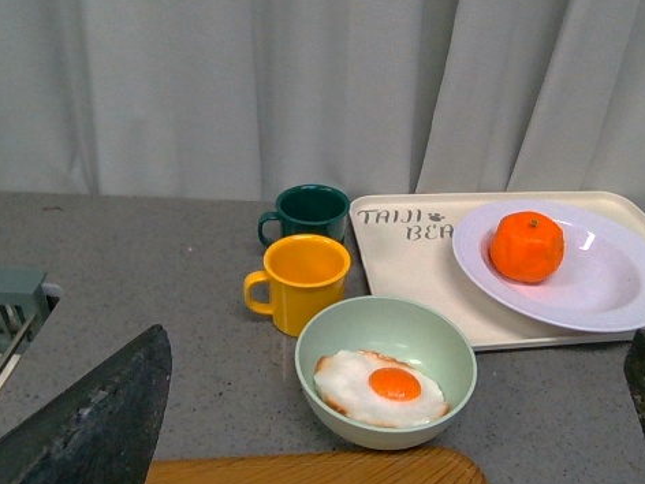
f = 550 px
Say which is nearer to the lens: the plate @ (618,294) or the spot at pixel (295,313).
spot at pixel (295,313)
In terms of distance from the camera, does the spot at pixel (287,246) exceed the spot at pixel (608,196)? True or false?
False.
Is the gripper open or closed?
The gripper is open.
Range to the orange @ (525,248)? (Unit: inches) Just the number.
21.0
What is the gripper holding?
Nothing
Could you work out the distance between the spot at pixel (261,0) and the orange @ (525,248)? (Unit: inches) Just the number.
14.8
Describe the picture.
A grey speckled tabletop in front of a pale curtain holds a green bowl with a fried egg, a yellow mug, a dark green mug, and a cream tray with an orange on a pale purple plate, with dark gripper fingers at the left and right edges.
